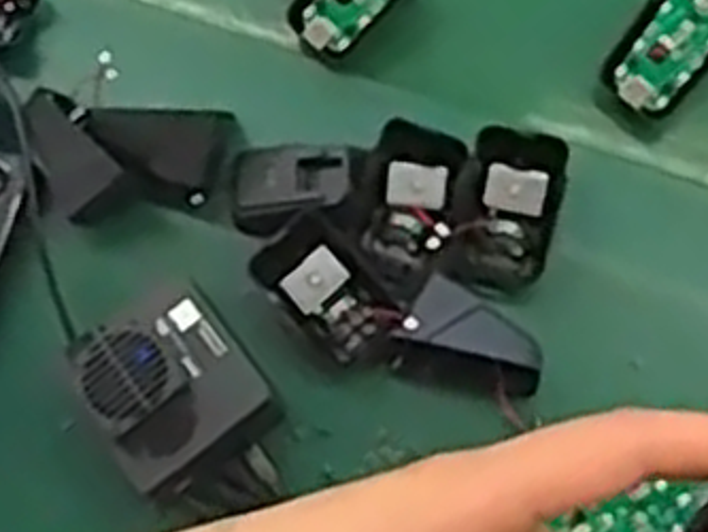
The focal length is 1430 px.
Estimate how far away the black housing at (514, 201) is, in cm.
67.3
